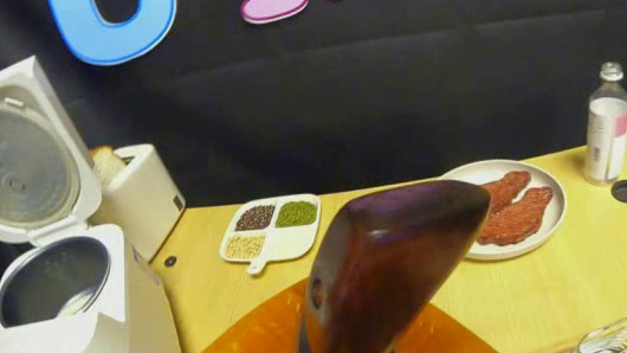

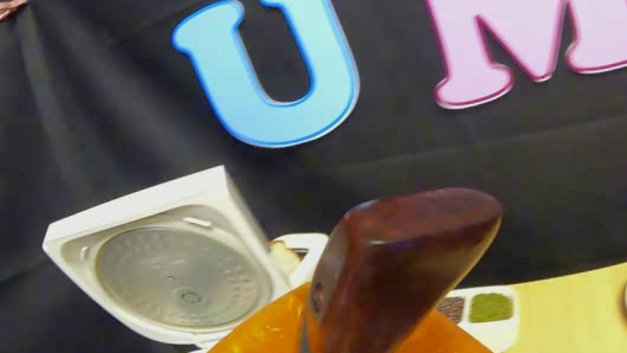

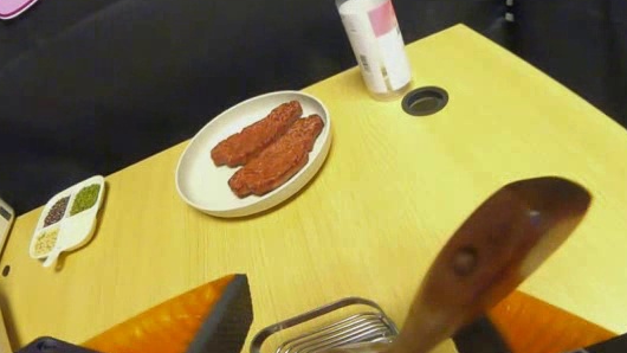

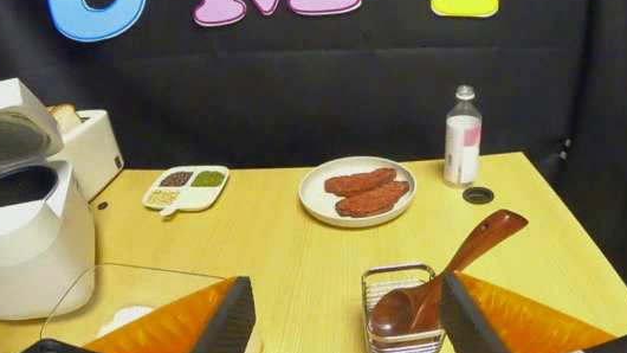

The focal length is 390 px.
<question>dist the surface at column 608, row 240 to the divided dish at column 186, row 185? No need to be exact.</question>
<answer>~103 centimetres</answer>
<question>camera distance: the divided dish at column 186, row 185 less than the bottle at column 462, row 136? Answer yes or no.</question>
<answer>no</answer>
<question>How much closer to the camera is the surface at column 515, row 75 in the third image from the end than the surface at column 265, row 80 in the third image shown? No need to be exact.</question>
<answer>16 centimetres</answer>
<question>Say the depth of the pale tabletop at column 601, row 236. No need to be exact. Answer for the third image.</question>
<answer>~21 centimetres</answer>
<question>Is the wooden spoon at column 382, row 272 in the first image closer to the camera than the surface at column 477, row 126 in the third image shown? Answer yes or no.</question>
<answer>yes</answer>
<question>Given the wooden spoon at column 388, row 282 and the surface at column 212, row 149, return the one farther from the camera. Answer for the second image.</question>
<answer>the surface at column 212, row 149</answer>
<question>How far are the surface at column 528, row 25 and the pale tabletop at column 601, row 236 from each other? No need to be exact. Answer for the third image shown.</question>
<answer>~66 centimetres</answer>
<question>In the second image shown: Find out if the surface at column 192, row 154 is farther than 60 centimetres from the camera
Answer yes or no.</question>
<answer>yes</answer>
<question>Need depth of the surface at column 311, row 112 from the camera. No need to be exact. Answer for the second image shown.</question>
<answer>~59 centimetres</answer>
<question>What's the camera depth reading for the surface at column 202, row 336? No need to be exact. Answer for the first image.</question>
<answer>~43 centimetres</answer>
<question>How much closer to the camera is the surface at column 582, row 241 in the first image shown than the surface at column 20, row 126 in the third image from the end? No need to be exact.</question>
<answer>39 centimetres</answer>
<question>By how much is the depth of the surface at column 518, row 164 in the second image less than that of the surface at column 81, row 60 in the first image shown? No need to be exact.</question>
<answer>10 centimetres</answer>
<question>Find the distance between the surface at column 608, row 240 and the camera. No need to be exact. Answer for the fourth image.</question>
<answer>~77 centimetres</answer>
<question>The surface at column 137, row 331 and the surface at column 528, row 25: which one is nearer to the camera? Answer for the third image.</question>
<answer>the surface at column 137, row 331</answer>
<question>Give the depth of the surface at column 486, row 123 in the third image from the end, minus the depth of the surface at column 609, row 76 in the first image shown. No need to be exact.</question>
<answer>15 centimetres</answer>
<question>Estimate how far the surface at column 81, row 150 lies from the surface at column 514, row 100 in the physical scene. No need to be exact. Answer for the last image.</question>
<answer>~97 centimetres</answer>
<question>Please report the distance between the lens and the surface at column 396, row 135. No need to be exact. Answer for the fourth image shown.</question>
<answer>~85 centimetres</answer>
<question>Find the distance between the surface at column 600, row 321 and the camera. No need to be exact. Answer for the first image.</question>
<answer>~28 centimetres</answer>
